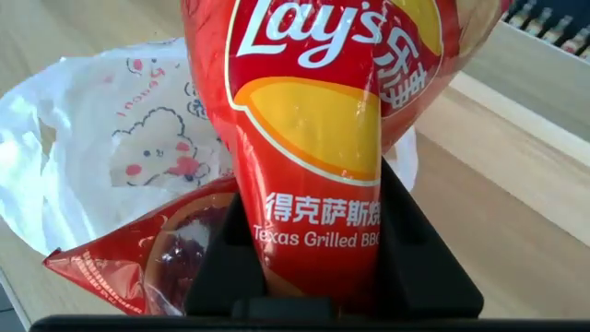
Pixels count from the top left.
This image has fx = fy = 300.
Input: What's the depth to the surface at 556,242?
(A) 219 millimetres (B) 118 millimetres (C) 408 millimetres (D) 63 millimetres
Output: C
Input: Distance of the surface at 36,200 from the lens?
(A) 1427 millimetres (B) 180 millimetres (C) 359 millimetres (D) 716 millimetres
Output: B
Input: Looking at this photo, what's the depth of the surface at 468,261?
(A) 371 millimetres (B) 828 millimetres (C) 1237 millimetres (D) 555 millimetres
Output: A
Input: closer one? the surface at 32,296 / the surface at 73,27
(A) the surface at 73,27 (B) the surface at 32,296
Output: B
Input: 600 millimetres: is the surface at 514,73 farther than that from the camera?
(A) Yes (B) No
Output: B
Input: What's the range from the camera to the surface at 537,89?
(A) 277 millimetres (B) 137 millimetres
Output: A
